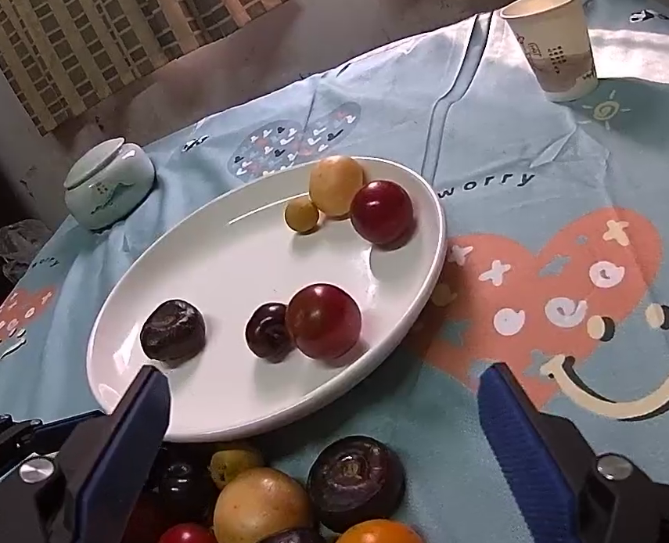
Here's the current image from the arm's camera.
pixel (332, 226) camera range - 14.1 inches
pixel (192, 333) camera range - 11.8 inches
pixel (180, 524) camera range - 7.8 inches
pixel (435, 161) camera range - 14.5 inches
pixel (473, 530) camera range - 6.4 inches
pixel (162, 178) camera range - 24.1 inches
camera-to-pixel (552, 182) distance - 11.3 inches
